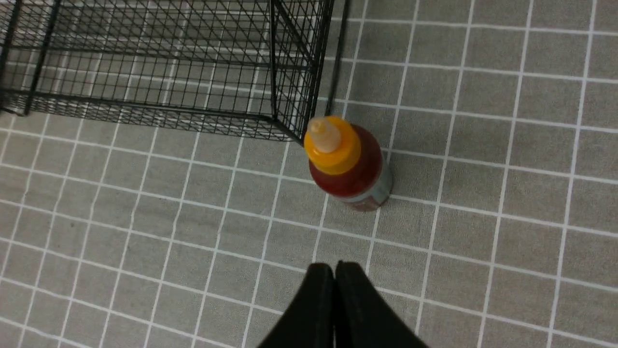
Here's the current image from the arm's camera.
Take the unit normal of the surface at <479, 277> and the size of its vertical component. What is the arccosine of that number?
0°

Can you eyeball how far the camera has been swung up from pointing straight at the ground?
18°

